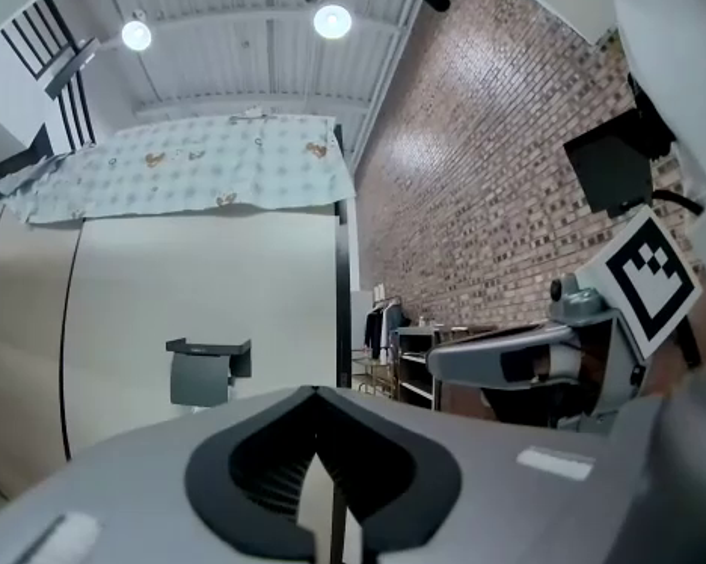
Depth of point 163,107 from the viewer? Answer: around 321.7 centimeters
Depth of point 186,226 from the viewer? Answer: around 52.7 centimeters
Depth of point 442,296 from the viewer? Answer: around 250.0 centimeters
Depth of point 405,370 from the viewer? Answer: around 277.9 centimeters
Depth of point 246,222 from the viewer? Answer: around 57.1 centimeters
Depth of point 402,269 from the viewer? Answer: around 344.2 centimeters
